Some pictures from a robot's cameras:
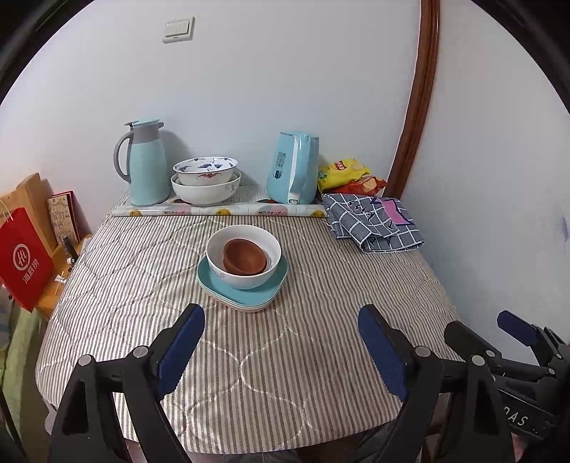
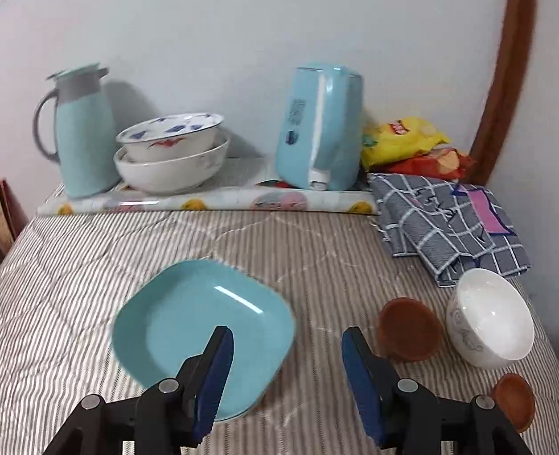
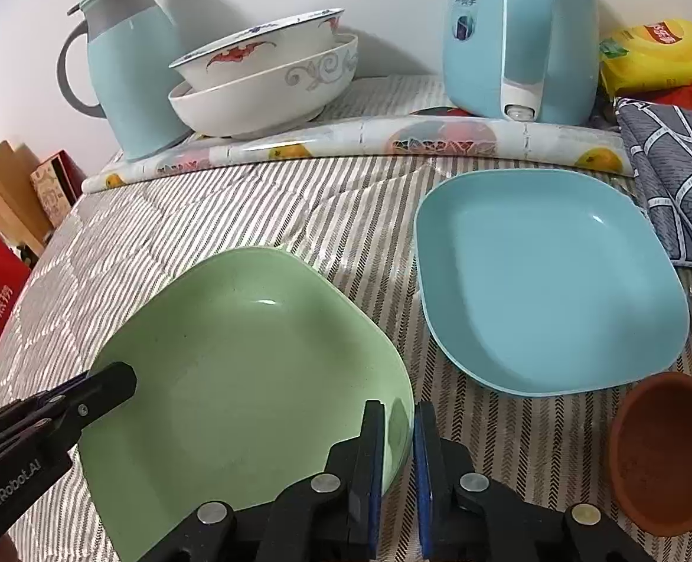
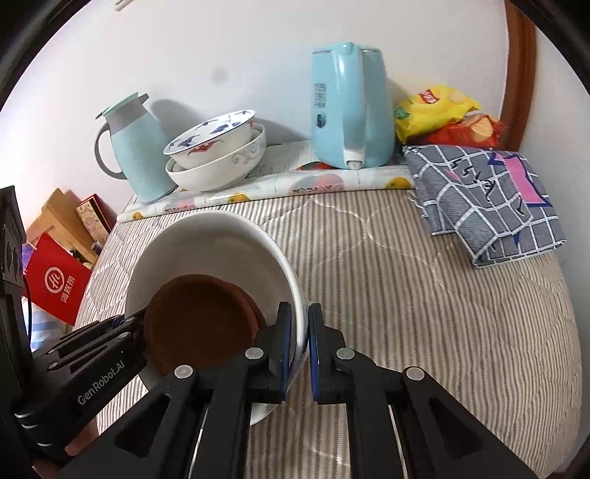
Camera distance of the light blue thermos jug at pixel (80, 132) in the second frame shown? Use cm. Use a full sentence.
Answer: The range from the camera to the light blue thermos jug at pixel (80, 132) in the second frame shown is 35.6 cm.
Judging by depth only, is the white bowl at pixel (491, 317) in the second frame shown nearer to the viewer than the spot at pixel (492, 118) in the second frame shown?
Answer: Yes
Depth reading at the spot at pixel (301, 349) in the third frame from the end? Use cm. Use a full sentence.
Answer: In camera coordinates, the spot at pixel (301, 349) in the third frame from the end has a depth of 24.4 cm.
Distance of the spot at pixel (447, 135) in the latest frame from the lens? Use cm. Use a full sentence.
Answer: The depth of the spot at pixel (447, 135) in the latest frame is 29.6 cm.
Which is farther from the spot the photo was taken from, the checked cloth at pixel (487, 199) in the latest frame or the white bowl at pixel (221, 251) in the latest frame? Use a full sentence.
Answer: When the checked cloth at pixel (487, 199) in the latest frame and the white bowl at pixel (221, 251) in the latest frame are compared by camera distance, the farther is the checked cloth.
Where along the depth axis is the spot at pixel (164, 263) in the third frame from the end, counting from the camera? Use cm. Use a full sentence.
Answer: The range from the camera to the spot at pixel (164, 263) in the third frame from the end is 31.9 cm.
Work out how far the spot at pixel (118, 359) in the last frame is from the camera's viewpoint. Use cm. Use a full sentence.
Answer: The distance between the lens and the spot at pixel (118, 359) in the last frame is 6.8 cm.
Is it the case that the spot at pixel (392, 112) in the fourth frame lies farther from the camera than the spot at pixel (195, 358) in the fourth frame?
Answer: Yes
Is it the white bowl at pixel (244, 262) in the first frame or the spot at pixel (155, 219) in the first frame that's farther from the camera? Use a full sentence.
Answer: Between the white bowl at pixel (244, 262) in the first frame and the spot at pixel (155, 219) in the first frame, the greater distance from the camera belongs to the spot at pixel (155, 219) in the first frame.
